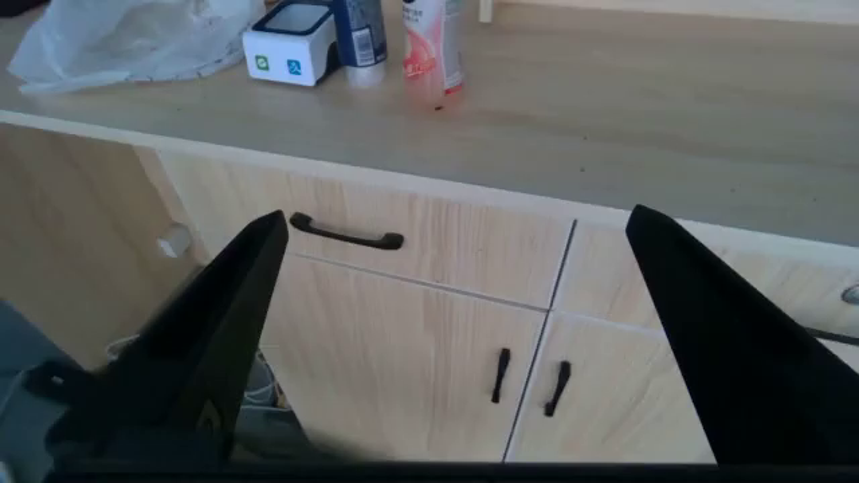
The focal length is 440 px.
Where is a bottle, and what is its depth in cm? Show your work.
Position in the image: (434, 75)
Edge pixels: (405, 55), (459, 54)
Apparent size = √((459 - 405)² + (55 - 54)²) = 54 px
True size ≈ 5.7 cm
Depth = focal length × true size / apparent size = 440 × 5.7 / 54 = 46.4 cm
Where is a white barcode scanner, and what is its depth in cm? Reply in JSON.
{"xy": [290, 40], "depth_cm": 48.2}
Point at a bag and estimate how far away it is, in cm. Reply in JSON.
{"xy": [99, 42], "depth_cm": 62.4}
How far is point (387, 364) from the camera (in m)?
0.684
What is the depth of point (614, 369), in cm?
54.1
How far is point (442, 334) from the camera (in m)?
0.570
